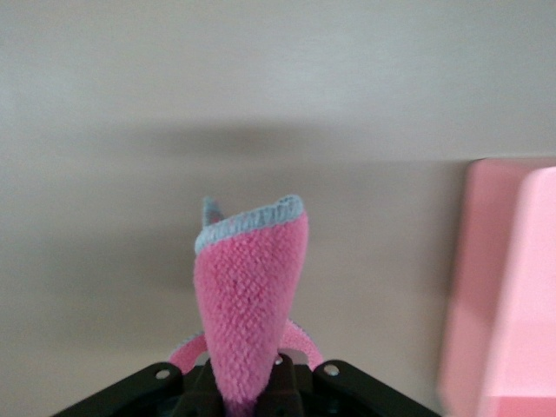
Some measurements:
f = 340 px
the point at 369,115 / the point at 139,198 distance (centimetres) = 25
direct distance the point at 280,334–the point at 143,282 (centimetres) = 32
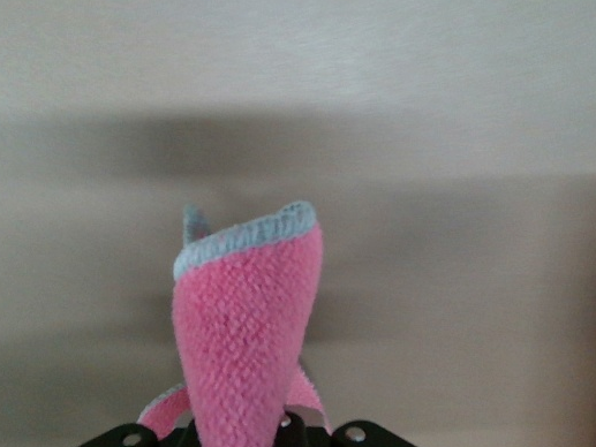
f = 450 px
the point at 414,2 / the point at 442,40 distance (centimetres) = 2
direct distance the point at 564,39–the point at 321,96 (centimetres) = 11
